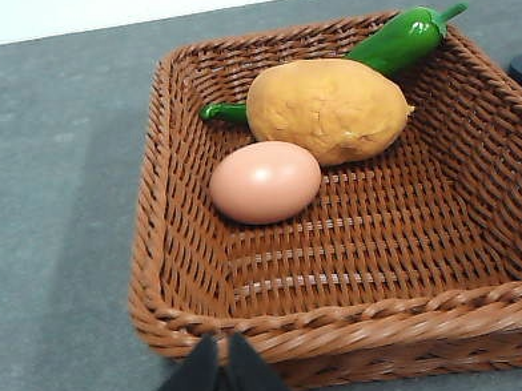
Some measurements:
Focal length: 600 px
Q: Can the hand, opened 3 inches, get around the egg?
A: Yes
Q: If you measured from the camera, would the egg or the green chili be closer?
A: It looks like the egg is nearer.
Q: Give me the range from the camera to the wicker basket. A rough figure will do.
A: Maybe 10 inches.
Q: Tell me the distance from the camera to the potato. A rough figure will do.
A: Its depth is about 13 inches.
